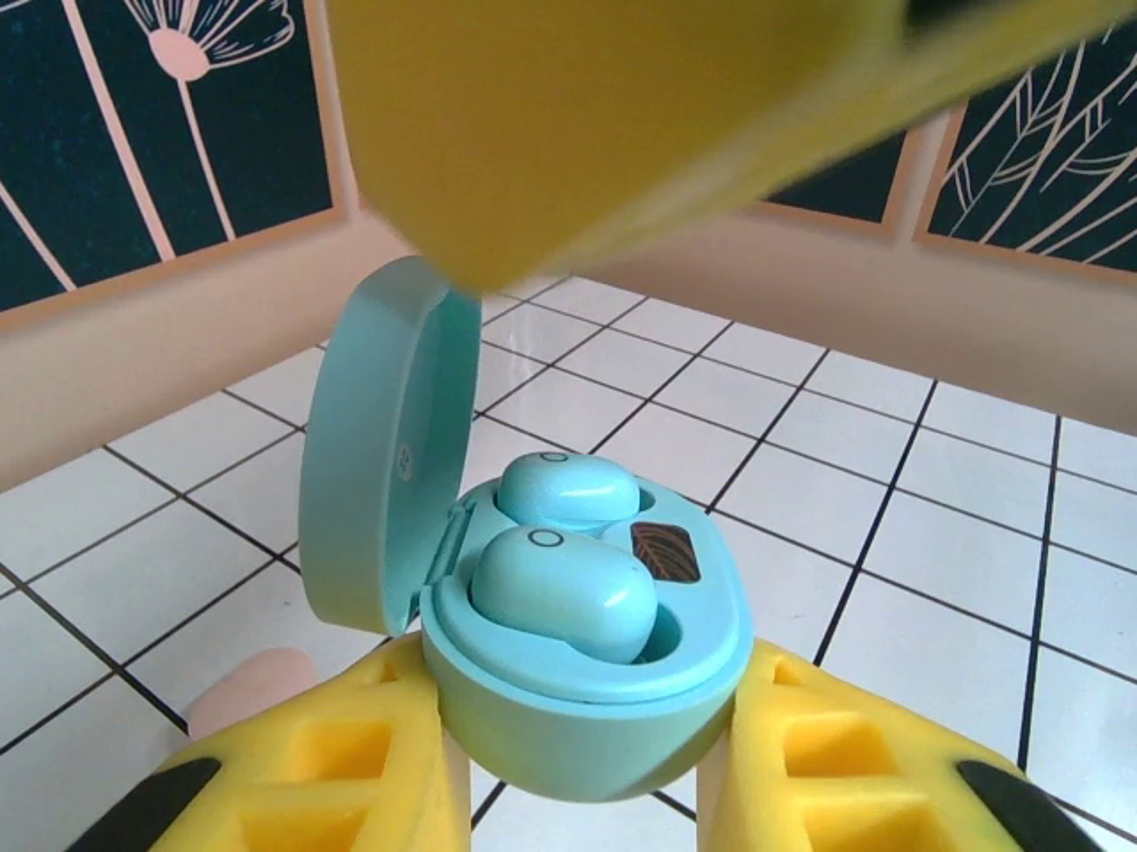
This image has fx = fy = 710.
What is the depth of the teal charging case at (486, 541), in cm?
7.3
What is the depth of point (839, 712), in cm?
7.0
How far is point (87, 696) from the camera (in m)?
0.347
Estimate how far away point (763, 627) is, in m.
0.398
